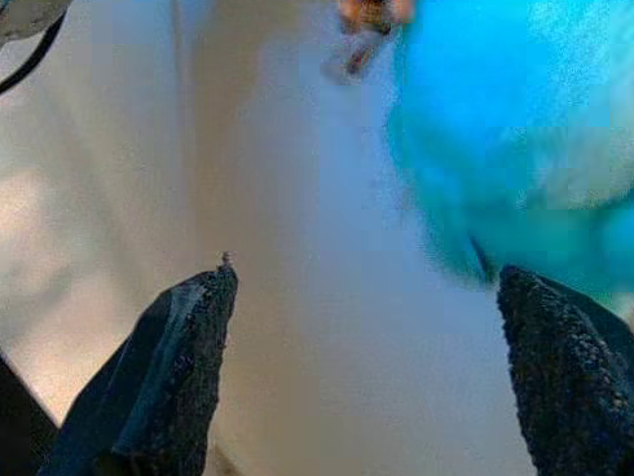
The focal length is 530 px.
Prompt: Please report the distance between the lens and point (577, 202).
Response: 0.101 metres

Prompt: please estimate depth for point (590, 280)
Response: 0.105 metres

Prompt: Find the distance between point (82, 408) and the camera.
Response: 0.074 metres

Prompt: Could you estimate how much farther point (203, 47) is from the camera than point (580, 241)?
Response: 0.156 metres

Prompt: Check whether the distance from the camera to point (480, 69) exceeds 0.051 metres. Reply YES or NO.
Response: YES

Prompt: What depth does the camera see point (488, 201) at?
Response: 0.112 metres

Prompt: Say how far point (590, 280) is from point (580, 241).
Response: 0.008 metres

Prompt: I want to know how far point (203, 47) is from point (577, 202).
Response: 0.211 metres

